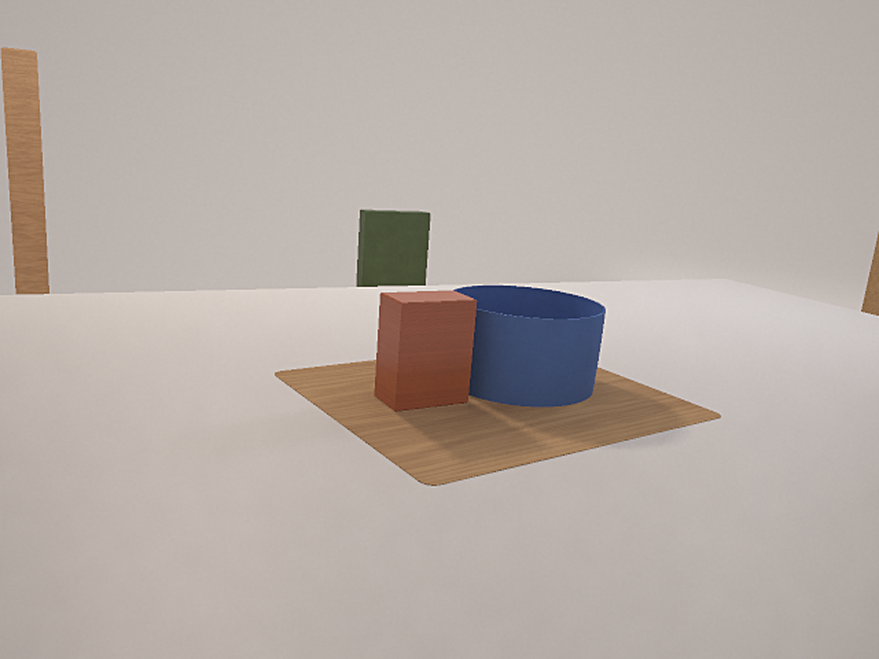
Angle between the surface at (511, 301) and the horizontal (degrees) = 90
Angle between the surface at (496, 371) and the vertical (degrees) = 2
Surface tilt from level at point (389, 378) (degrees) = 90
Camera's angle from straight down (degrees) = 76
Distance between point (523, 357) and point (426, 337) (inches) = 3
